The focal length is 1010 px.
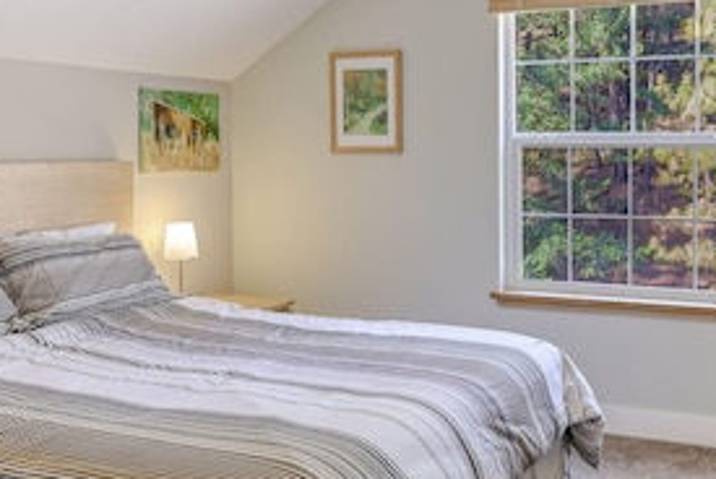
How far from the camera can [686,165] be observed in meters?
4.17

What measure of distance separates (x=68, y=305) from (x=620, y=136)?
2.33 meters

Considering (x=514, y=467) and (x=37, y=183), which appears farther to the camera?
(x=37, y=183)

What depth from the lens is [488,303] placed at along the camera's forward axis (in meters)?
4.59

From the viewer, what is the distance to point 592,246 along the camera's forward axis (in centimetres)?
441

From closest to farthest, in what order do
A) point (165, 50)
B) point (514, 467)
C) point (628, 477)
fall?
point (514, 467), point (628, 477), point (165, 50)

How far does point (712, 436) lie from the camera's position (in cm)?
409

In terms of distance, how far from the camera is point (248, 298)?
4.76m

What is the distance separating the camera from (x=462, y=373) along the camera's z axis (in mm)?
2843

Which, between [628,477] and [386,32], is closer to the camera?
[628,477]

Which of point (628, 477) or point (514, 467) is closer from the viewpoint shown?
point (514, 467)

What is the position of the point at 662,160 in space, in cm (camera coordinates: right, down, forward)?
(129, -34, 422)

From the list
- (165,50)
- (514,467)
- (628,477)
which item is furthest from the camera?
(165,50)

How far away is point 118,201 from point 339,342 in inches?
62.0

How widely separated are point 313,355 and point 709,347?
1.87m

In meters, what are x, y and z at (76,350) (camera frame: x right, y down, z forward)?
(-0.88, 0.35, 3.26)

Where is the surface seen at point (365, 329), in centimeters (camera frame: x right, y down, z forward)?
(3, 31, 348)

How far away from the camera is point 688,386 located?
13.6ft

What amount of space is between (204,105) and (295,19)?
599 mm

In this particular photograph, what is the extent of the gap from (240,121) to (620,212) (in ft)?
6.46

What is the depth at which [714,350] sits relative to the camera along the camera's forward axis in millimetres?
4070

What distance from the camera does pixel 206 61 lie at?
485 cm

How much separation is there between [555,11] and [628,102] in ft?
1.69
